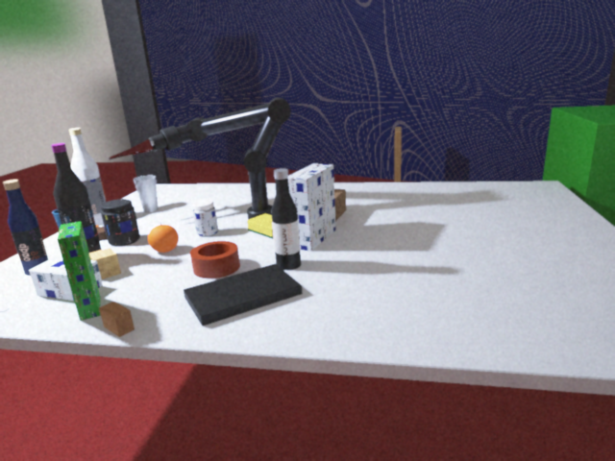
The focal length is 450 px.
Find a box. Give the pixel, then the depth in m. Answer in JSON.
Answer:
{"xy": [240, 293], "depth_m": 0.908}

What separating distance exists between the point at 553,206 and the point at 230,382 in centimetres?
132.6

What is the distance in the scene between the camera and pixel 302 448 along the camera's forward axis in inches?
57.75

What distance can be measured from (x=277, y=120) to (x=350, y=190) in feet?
1.540

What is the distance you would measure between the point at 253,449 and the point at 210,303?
2.719 ft

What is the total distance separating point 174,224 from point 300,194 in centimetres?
50.5

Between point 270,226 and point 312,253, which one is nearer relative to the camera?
point 312,253

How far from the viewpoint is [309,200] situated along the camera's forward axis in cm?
109.7

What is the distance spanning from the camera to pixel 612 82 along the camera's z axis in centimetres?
271.4

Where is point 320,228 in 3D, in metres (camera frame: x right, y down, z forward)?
(0.034, -0.006, 1.169)

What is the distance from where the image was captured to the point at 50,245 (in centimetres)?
128.8

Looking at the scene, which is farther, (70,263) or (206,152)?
(206,152)

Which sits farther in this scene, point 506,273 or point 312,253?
point 312,253

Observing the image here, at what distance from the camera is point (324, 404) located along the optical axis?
5.391ft

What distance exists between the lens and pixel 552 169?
1800 mm

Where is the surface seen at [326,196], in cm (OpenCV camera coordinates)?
(4.9, -9.0, 117.8)

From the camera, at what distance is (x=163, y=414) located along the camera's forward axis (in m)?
1.646

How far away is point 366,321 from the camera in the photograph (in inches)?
32.45
